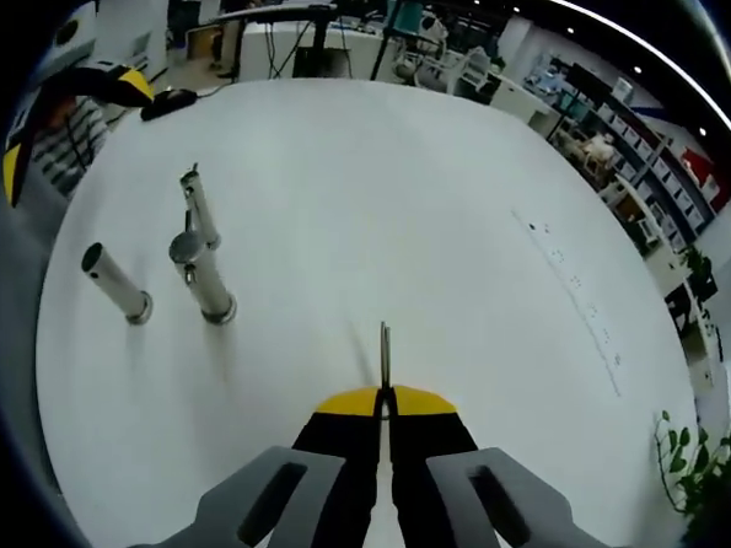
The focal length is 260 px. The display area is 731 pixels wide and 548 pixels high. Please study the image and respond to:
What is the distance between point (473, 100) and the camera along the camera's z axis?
2778 mm

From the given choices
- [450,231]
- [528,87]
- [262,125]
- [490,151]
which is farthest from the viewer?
[528,87]

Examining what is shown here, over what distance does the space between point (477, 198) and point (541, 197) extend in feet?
0.58

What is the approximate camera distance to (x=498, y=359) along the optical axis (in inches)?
6.91

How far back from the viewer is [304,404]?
0.438 ft

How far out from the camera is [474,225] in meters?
0.26

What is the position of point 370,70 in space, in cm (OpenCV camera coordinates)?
(1.3, -155.9, 155.4)

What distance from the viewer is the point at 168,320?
0.14 metres

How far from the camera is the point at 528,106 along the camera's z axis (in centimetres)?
229.4

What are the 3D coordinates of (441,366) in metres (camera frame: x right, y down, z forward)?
(0.051, 0.063, 0.165)

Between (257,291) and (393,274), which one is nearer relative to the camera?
(257,291)

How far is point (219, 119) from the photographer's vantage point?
278 millimetres

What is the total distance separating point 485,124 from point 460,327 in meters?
0.55

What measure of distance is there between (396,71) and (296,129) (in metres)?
2.29

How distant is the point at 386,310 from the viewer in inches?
7.07

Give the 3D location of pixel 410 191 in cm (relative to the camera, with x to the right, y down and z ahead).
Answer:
(4.7, -8.7, 26.2)

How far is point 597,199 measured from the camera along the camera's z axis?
0.52m

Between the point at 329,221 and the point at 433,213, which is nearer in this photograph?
the point at 329,221

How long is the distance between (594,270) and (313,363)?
41.3cm

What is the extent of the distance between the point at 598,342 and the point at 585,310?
0.05m

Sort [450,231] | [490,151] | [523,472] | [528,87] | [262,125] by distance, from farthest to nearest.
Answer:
[528,87]
[490,151]
[262,125]
[450,231]
[523,472]

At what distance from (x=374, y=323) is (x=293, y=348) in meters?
0.06

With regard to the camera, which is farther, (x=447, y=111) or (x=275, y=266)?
(x=447, y=111)
